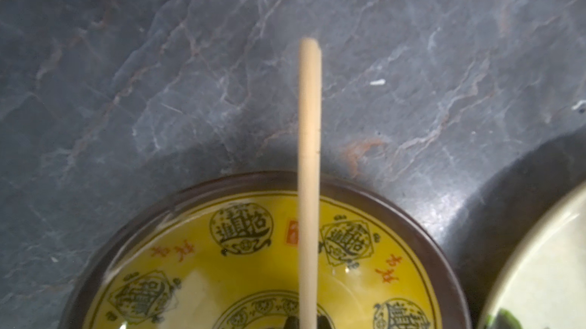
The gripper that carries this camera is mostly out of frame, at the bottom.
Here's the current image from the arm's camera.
Prompt: How far ahead of the fingertips is the yellow bowl seen at (196,267), measured along the gripper's pointing direction? In cm, please.
Response: Estimated 0.8 cm.

Prompt: Give the two-axis move, ignoring depth, that centers the gripper on the yellow bowl seen at (196,267). In cm, please.
Response: Approximately 4.1 cm left and 2.0 cm up.

